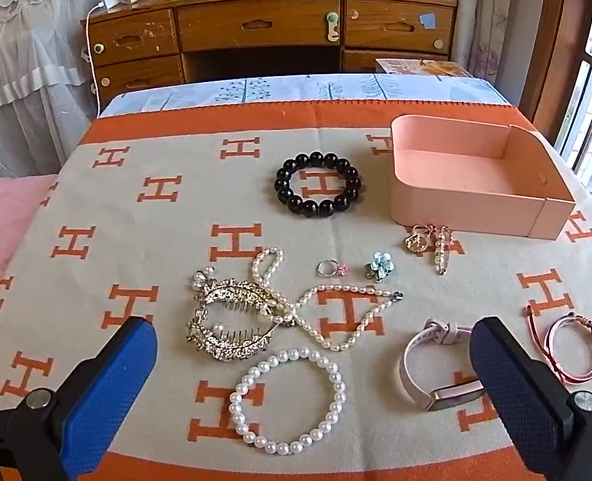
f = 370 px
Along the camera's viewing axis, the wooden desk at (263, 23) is 0.950m out.
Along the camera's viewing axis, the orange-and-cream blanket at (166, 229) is 0.339m out.
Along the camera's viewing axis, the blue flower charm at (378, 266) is 0.285m out.
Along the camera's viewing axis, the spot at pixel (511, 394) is 0.081m out.
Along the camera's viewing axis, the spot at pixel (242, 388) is 0.229m out.
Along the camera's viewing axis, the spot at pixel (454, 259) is 0.300m out.
